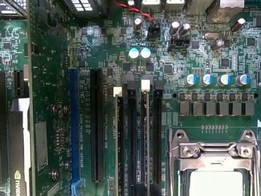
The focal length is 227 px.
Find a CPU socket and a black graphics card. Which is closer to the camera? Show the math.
CPU socket: at (217, 182), depth ≈ 18.0 cm
Black graphics card: at (19, 164), depth ≈ 11.9 cm
Comparison: 11.9 < 18.0
Closer: black graphics card
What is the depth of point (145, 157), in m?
0.182
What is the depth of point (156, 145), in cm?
18.3
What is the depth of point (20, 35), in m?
0.184
